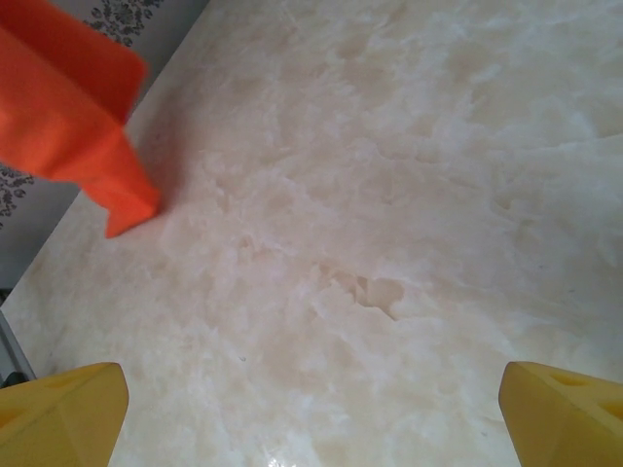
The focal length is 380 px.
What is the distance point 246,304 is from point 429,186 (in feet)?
0.608

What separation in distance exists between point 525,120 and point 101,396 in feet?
1.026

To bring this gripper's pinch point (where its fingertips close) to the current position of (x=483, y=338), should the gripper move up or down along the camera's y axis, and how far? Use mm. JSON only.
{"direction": "down", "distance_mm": 28}

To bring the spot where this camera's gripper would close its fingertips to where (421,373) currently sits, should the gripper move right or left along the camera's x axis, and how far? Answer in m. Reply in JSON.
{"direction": "right", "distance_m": 0.071}

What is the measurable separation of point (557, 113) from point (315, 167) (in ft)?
0.651

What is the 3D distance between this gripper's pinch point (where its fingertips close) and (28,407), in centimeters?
5.8

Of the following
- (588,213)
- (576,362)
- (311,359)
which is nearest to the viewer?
(576,362)

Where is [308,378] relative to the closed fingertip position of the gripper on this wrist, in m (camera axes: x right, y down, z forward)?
(-0.003, 0.071, 0.193)

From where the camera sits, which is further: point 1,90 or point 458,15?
point 458,15

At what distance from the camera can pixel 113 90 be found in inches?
17.61

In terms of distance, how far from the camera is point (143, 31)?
0.636 metres

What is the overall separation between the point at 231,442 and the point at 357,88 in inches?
13.33

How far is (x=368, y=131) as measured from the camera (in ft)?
1.159

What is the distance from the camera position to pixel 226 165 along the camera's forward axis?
43.4 centimetres

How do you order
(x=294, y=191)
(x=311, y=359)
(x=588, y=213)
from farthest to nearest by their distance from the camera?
(x=294, y=191)
(x=311, y=359)
(x=588, y=213)

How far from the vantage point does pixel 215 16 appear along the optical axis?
0.600 metres

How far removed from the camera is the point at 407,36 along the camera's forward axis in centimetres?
37.8

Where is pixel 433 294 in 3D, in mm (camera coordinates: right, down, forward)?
(85, 39, 266)

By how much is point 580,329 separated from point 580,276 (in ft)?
0.104

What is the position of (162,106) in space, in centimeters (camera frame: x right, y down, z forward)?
(-22.2, -19.5, 56.5)

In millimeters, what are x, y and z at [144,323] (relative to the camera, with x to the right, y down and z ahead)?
(-174, 89, 396)

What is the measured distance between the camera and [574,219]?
0.242m

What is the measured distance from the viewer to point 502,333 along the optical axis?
23.6cm

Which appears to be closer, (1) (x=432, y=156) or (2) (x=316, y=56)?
(1) (x=432, y=156)

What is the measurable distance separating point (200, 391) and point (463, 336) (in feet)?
0.728

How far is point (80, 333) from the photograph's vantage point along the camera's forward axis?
17.40 inches

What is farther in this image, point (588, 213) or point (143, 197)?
point (143, 197)
